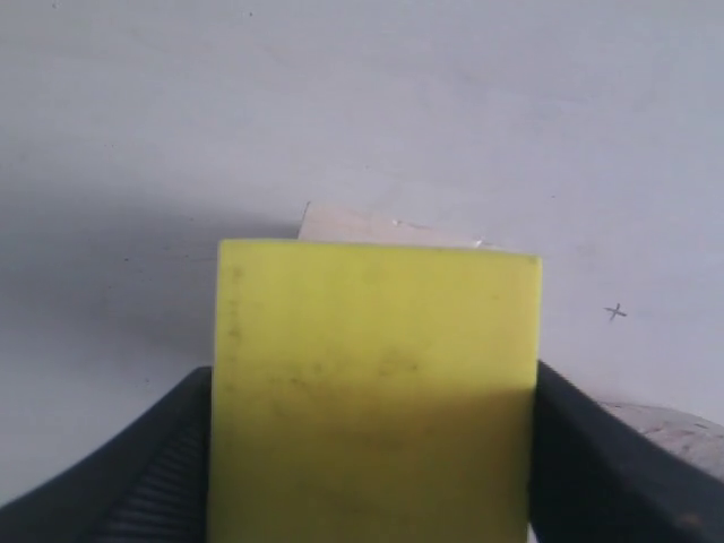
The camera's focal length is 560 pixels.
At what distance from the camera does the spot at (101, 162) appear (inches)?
I'd say 11.1 in.
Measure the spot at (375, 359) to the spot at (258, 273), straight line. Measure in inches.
Approximately 1.0 in.
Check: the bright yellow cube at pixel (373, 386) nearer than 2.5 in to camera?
no
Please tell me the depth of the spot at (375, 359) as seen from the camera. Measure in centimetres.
It's roughly 9.6 cm from the lens.
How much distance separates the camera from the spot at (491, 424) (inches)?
Its depth is about 3.8 in.
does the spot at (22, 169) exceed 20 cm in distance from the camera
yes
